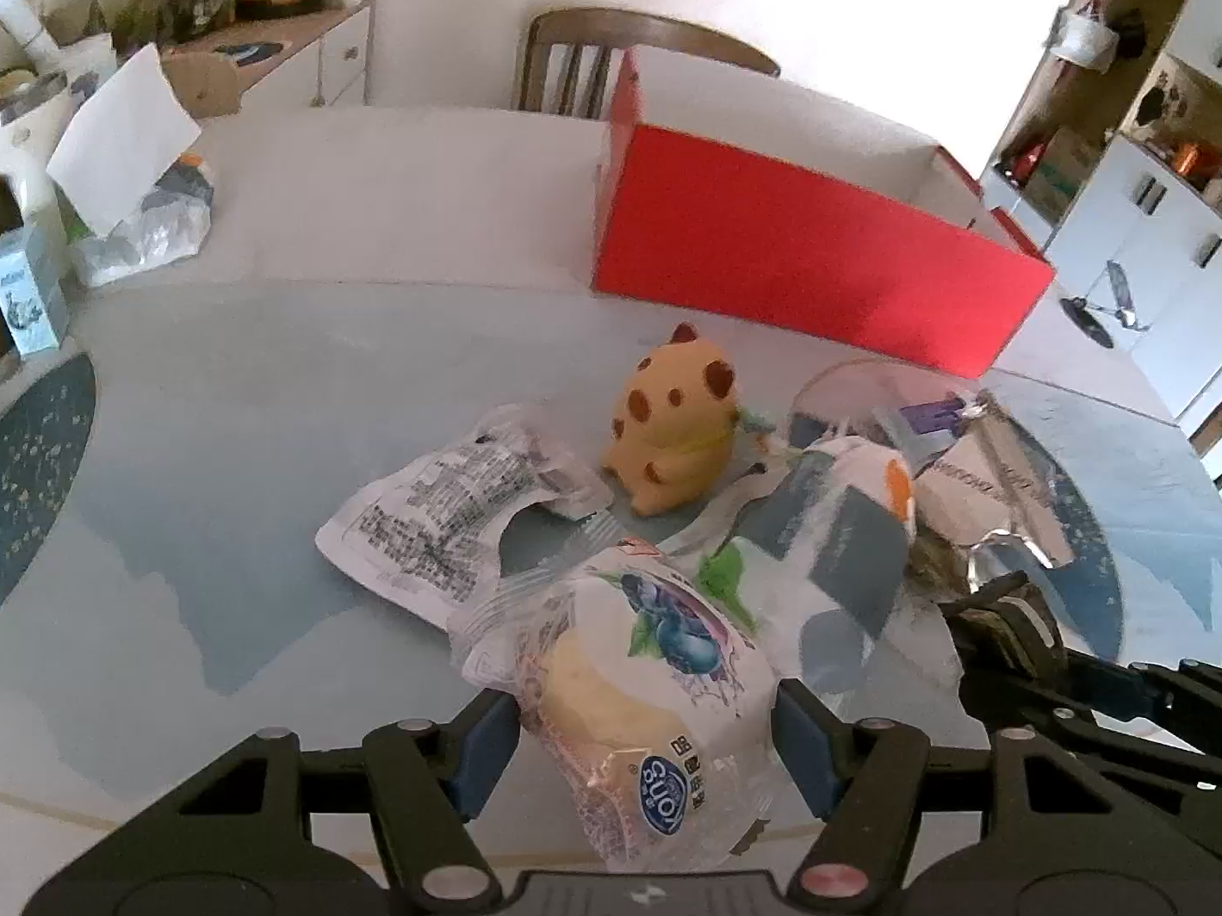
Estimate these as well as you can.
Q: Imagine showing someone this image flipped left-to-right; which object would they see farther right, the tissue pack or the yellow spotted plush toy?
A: the tissue pack
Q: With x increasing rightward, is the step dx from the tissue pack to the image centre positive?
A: yes
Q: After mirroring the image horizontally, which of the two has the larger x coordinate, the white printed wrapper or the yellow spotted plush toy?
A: the white printed wrapper
